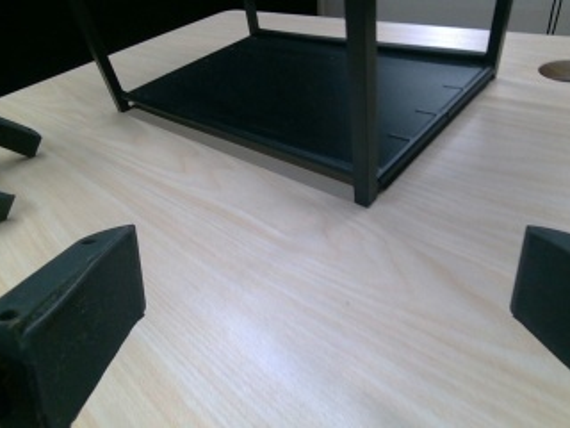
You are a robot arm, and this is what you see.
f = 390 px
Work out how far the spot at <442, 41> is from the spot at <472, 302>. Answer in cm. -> ~34.2 centimeters.
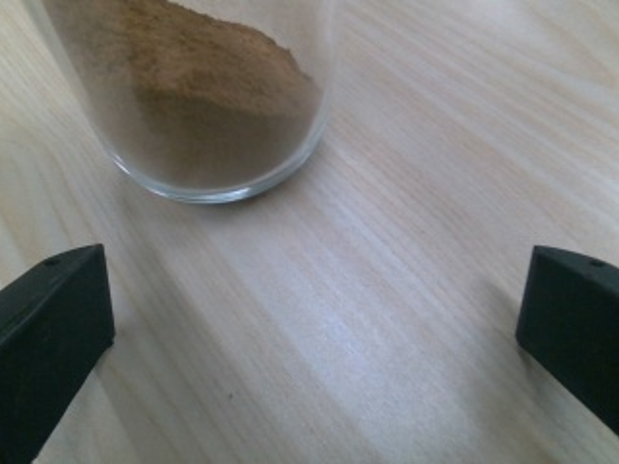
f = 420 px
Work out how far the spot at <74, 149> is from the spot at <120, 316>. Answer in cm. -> ~7.3 centimeters.
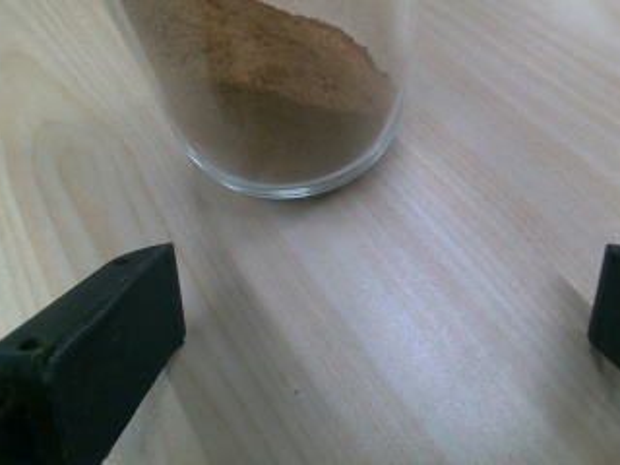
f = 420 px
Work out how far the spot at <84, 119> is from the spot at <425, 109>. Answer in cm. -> ~14.0 centimeters.
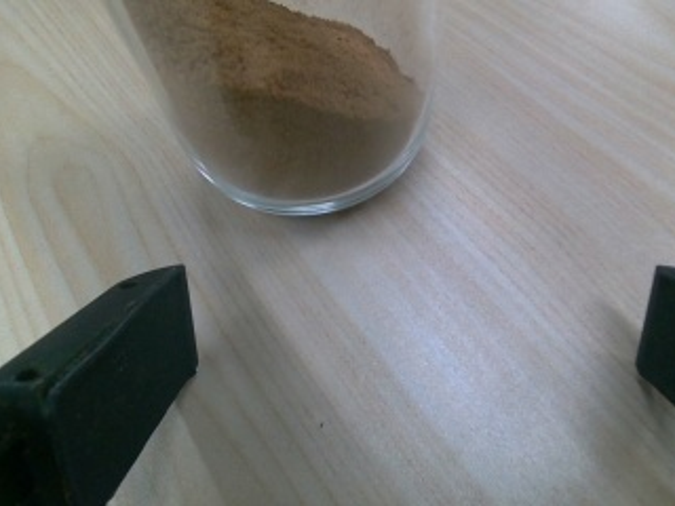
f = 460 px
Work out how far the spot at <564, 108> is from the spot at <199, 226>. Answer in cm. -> ~14.6 centimeters.
